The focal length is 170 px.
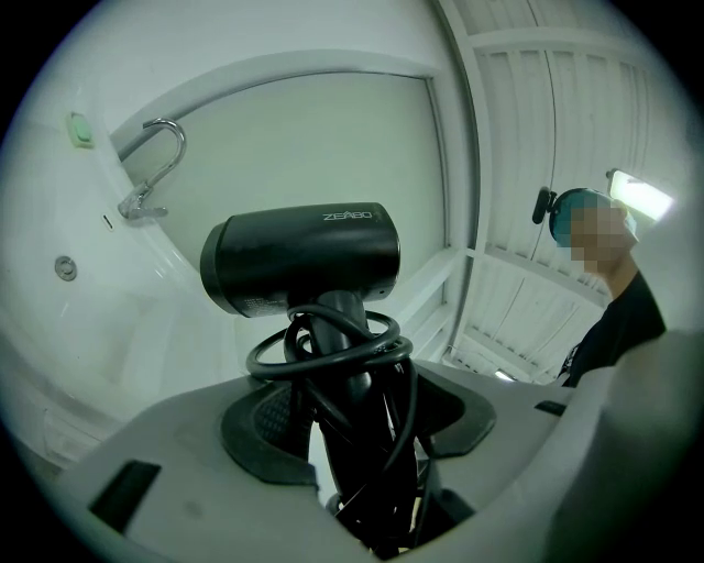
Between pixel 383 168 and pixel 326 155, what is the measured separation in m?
0.346

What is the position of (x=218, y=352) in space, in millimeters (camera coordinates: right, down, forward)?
(-378, 201, 368)

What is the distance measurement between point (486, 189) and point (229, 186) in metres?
1.611

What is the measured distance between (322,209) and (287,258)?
3.8 cm

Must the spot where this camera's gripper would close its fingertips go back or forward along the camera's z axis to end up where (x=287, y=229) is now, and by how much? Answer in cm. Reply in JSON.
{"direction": "back", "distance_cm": 2.0}

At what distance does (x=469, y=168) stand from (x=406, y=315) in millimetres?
1253

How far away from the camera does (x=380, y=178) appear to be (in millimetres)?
824

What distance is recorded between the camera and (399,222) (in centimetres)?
104.8

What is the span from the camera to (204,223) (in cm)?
46.4

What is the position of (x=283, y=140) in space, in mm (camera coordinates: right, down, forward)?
(-270, -543, 498)

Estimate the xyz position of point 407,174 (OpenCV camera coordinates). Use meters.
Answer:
(0.340, -0.672, 0.915)

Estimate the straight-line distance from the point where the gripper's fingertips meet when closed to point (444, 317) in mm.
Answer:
2217

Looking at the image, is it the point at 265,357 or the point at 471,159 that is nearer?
the point at 265,357

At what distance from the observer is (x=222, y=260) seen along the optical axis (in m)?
0.083

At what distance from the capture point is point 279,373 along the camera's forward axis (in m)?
0.066

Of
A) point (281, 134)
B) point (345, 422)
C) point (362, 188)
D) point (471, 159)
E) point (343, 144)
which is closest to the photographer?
point (345, 422)

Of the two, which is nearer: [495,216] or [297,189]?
[297,189]

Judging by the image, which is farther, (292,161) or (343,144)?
(343,144)

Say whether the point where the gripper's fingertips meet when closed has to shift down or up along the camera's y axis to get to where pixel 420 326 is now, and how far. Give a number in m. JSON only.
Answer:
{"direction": "down", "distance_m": 0.512}

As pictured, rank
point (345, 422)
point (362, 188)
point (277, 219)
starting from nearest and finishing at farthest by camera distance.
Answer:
1. point (345, 422)
2. point (277, 219)
3. point (362, 188)

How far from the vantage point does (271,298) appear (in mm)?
96

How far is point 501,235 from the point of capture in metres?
1.229

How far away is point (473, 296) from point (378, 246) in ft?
7.300

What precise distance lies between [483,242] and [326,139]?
1.504 metres

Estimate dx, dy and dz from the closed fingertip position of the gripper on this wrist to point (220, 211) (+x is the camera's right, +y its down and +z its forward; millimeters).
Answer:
(-492, -306, 375)

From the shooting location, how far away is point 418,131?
813 mm

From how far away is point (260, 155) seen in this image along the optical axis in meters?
0.481
